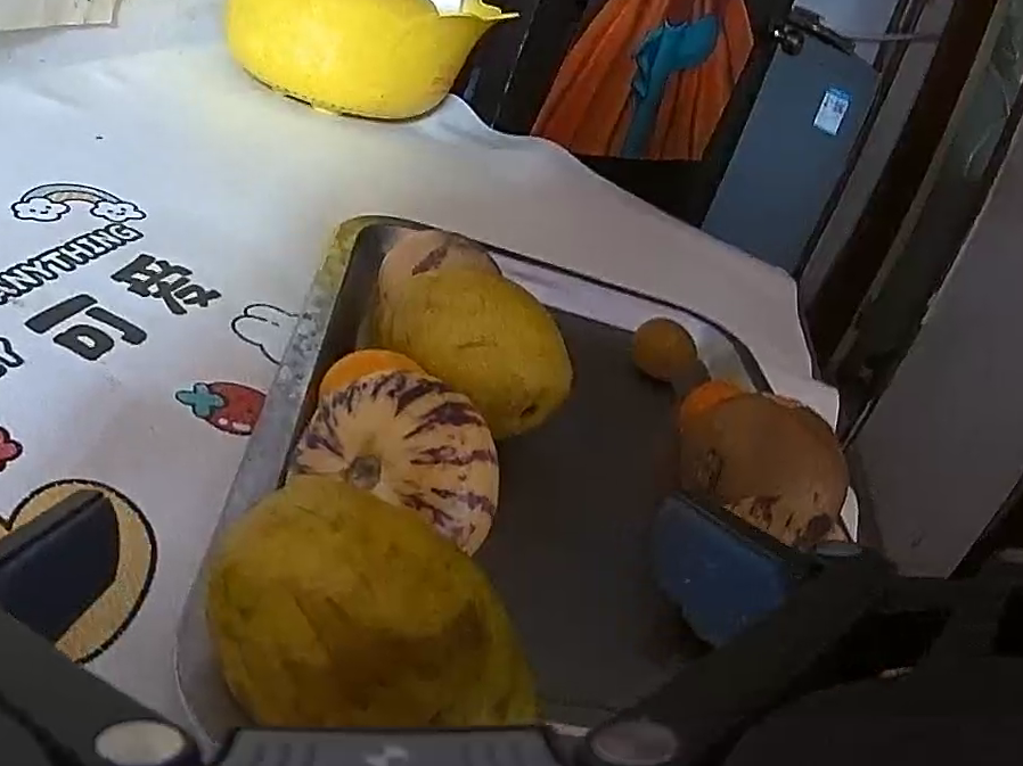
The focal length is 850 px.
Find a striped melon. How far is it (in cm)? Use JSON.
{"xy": [403, 456], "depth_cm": 18.1}
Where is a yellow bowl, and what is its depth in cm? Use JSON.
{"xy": [352, 41], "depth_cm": 51.1}
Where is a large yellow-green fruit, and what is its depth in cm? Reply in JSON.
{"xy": [363, 616], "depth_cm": 13.0}
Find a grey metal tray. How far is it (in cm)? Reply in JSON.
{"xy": [591, 519], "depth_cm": 25.7}
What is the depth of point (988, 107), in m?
1.876
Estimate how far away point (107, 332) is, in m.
0.265
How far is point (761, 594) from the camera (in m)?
0.100
